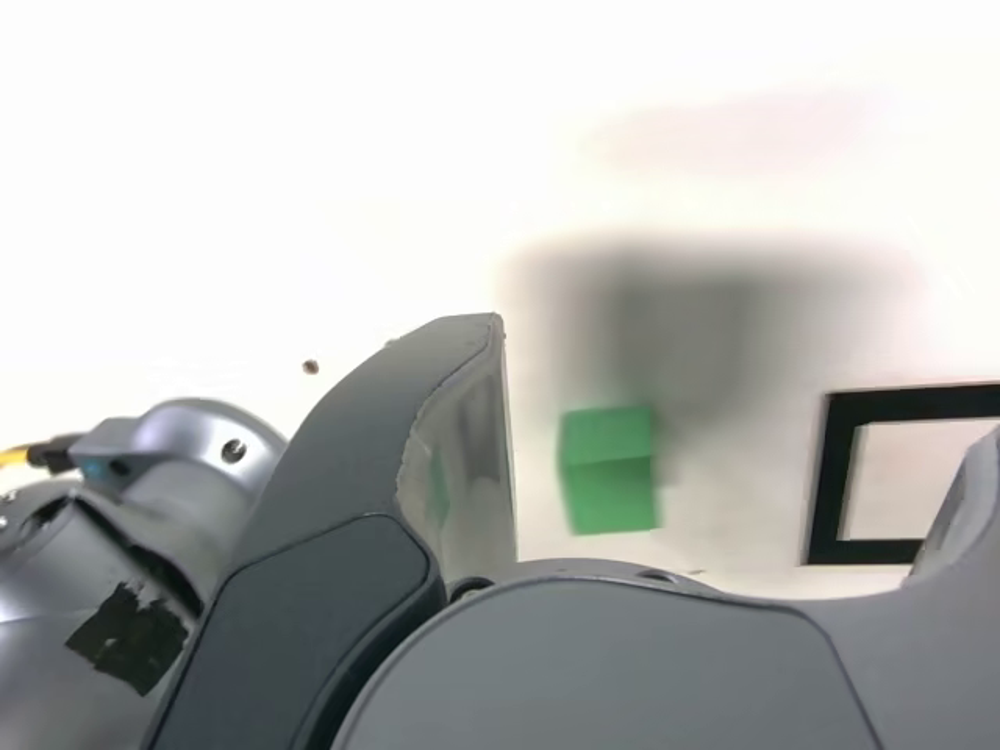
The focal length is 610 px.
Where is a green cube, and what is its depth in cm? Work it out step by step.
Position in the image: (605, 444)
Endpoints: (604, 410), (610, 532)
Size in pixels = sqrt((610 - 604)**2 + (532 - 410)**2) = 122 px
Real size ~ 5.3 cm
Depth = focal length * real size / size in pixels = 610 * 5.3 / 122 = 26.5 cm
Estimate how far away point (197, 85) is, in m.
0.233
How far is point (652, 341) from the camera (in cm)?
26.0
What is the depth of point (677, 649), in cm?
5.3
